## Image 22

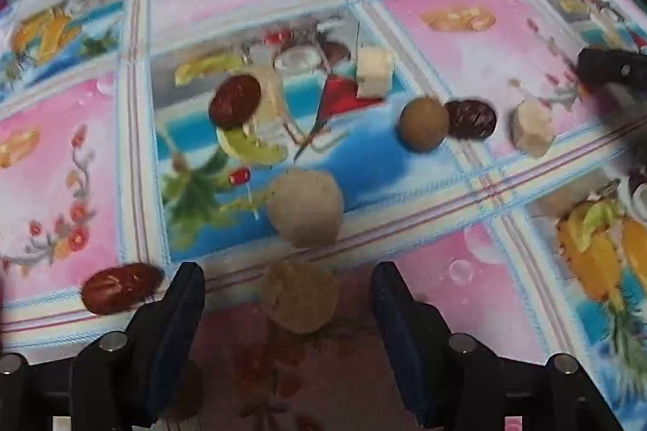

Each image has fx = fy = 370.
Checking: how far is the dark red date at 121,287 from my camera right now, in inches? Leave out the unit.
5
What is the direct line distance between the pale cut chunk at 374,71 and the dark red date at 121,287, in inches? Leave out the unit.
5
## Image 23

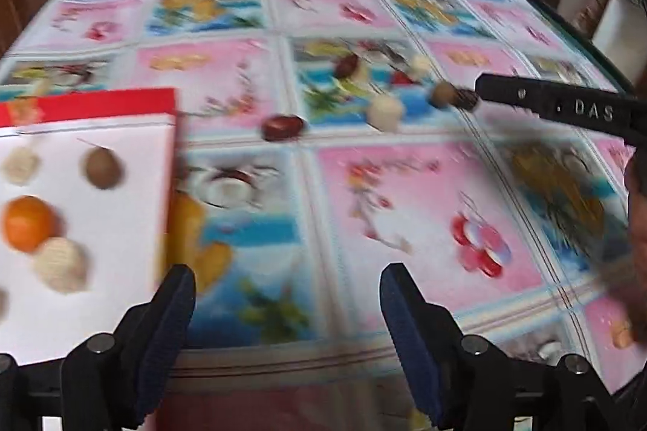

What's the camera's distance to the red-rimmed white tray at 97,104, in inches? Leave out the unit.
9
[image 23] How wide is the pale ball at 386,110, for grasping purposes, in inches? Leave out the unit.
1
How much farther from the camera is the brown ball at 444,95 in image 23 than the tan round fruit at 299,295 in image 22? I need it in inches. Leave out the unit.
6
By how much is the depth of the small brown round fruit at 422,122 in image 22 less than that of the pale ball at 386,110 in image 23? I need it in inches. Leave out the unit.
5
